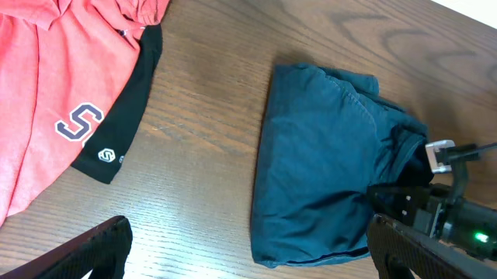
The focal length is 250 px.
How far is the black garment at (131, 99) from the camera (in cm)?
32.2
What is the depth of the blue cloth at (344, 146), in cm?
38.7
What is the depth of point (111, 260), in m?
0.083
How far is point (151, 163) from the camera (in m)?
0.333
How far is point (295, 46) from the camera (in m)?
0.388
